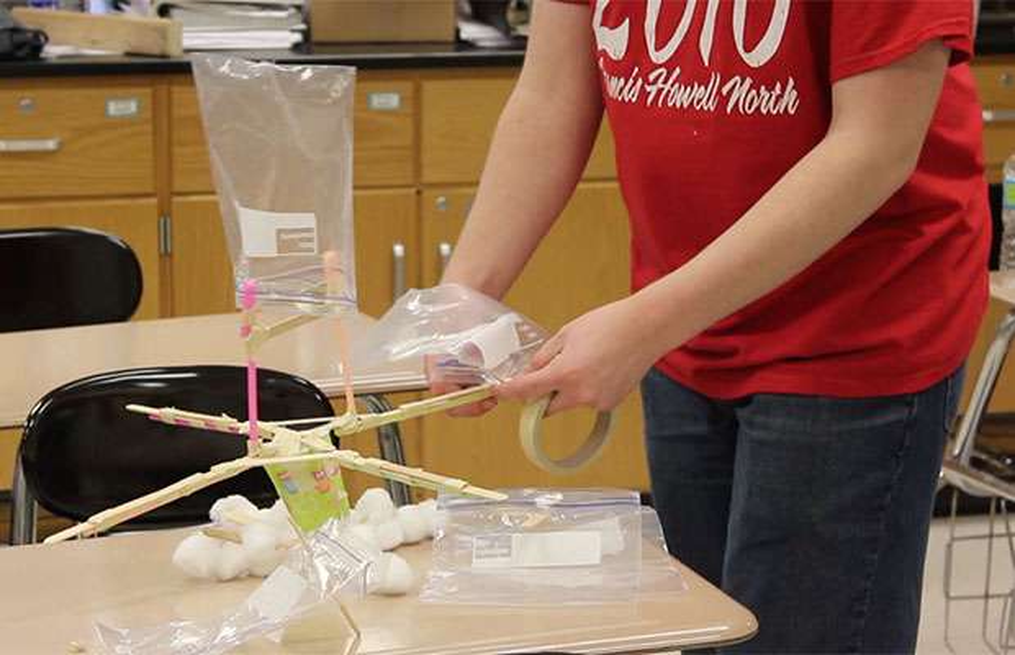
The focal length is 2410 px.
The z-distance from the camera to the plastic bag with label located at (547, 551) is 261 cm.
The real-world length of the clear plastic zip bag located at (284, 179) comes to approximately 27 cm.
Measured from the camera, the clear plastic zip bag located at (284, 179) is 252 cm away.
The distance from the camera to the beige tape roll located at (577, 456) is 252 cm.
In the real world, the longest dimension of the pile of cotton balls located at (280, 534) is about 28 cm.
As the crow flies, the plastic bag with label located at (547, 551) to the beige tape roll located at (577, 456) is 14 cm.
